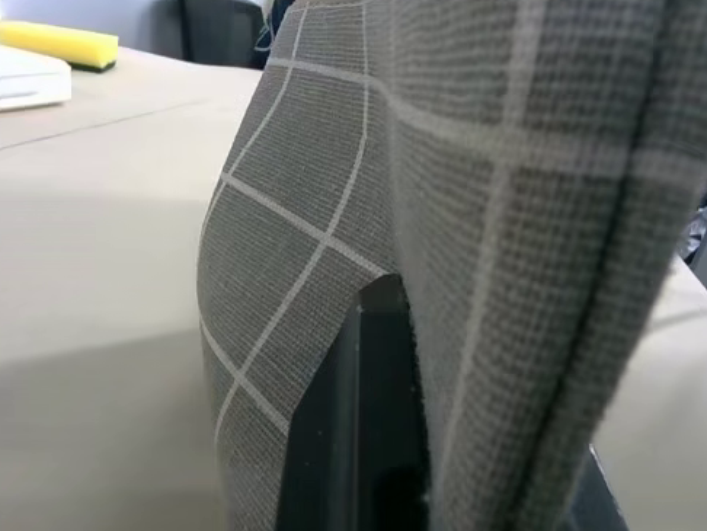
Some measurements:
How far from point (232, 358) is point (348, 329) in centimeters?
roughly 5.7 centimetres
How far from point (38, 362) is point (323, 74) in centimeters?
roughly 12.7 centimetres
How far from point (344, 249) is point (319, 249) in centimeters?
roughly 0.7 centimetres
Find the depth of point (344, 249). I need it in centimeters.
roughly 10.6 centimetres
Which one is more distant from the lens: point (348, 329) or point (232, 358)?
point (232, 358)
